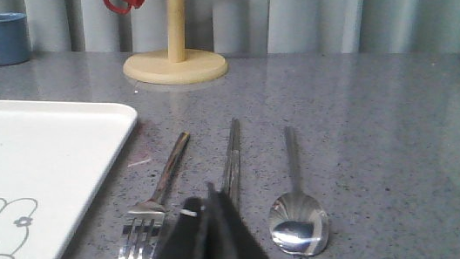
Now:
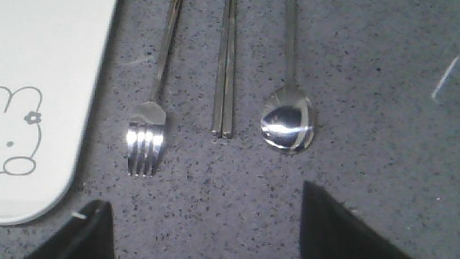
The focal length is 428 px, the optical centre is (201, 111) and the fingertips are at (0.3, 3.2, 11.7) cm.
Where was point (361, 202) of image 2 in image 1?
out of view
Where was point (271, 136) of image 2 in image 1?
[282, 239]
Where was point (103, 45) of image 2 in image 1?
[107, 166]
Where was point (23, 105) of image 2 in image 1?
[15, 212]
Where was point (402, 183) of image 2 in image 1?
out of view
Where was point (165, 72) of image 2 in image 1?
[168, 187]
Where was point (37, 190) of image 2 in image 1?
out of view
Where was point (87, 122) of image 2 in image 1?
[79, 224]
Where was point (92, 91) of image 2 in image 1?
[90, 198]
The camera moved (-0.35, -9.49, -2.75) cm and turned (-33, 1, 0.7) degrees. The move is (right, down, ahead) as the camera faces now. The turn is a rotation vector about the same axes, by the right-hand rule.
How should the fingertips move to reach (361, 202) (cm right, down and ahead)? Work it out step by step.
Same point in image 1: out of view, so can't triangulate
Depth by eye ≈ 26.4 cm
Right of the camera = (x − centre x) × depth / focal length = (361 − 201) × 26.4 / 428 = 9.9 cm
Down from the camera = (y − centre y) × depth / focal length = (202 − 111) × 26.4 / 428 = 5.6 cm
From the fingertips = (right, down, depth) − fingertips = (9.9, 5.6, 26.4) − (0.3, 3.2, 11.7) = (9.6, 2.4, 14.7) cm
Between the fingers? no
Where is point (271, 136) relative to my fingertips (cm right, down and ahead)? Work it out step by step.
Same point in image 1: (282, 239)
Lens distortion: small
Without the rotation = (282, 239) rotated by (33, -1, -0.7) degrees = (274, -16)
Disparity in y = -16 − 136 = -152 px
Pixels from centre = -16 − 111 = -127 px
Depth = (focal length × move down − pixels from centre × move ahead) / disparity = (428 × (-9.49) − (-127) × (-2.75)) / (-152) = (-4061.72 − 349.25) / (-152) = -4410.97 / (-152) = 29.0 cm
Right of the camera = (x − centre x) × depth / focal length = (271 − 201) × 29.0 / 428 = 4.7 cm
Down from the camera = (y − centre y) × depth / focal length = (136 − 111) × 29.0 / 428 = 1.7 cm
From the fingertips = (right, down, depth) − fingertips = (4.7, 1.7, 29.0) − (0.3, 3.2, 11.7) = (4.4, -1.5, 17.3) cm
Between the fingers? no
